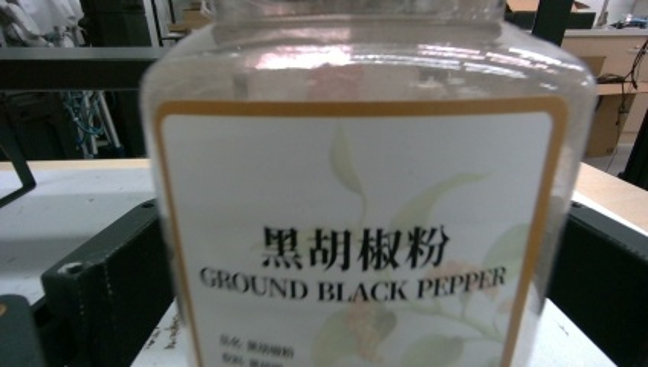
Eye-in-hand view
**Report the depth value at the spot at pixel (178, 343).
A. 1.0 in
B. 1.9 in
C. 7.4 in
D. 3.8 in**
C

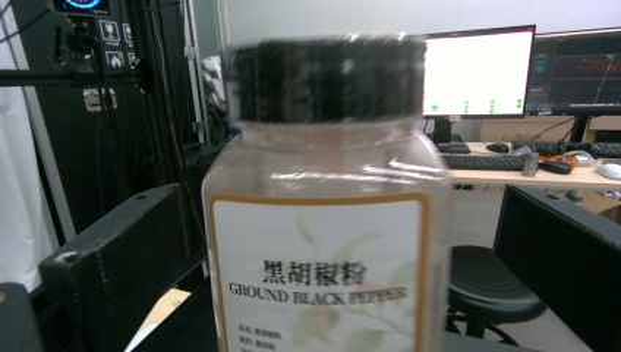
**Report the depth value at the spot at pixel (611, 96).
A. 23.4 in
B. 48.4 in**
B

